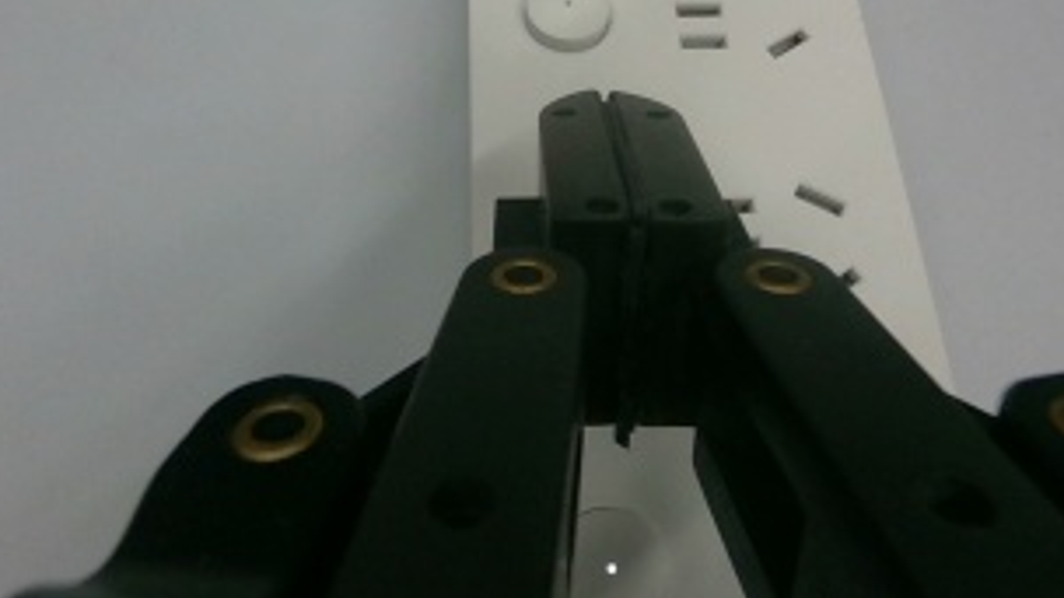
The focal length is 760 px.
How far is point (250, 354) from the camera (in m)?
0.134
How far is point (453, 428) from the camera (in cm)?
5.8
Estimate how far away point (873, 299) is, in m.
0.114
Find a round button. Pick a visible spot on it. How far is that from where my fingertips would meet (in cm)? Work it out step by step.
Where the fingertips would meet: pixel (583, 159), depth ~ 10.8 cm
Round button: pixel (568, 8), depth ~ 13.1 cm
Ahead = object depth - fingertip depth = 13.1 - 10.8 = 2.3 cm
Right of the fingertips ~ -0.1 cm
Down from the fingertips ~ -2.7 cm
Total distance = sqrt(ahead**2 + right**2 + down**2) = sqrt(2.3**2 + (-0.1)**2 + (-2.7)**2) = 3.5 cm
